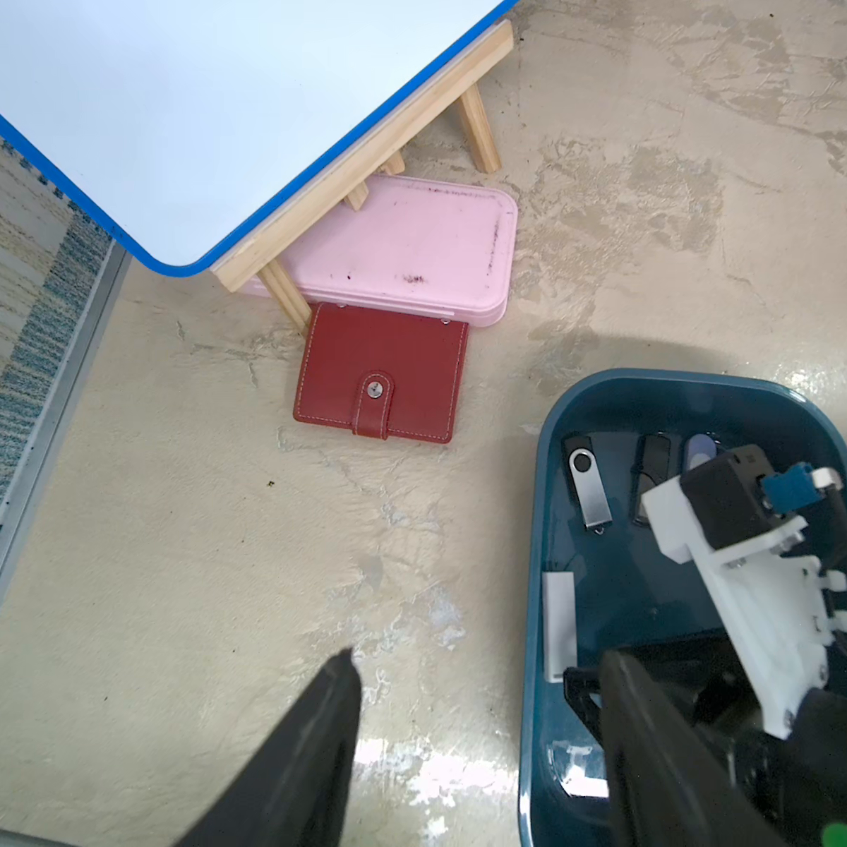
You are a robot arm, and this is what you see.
The red case measures 101mm across.
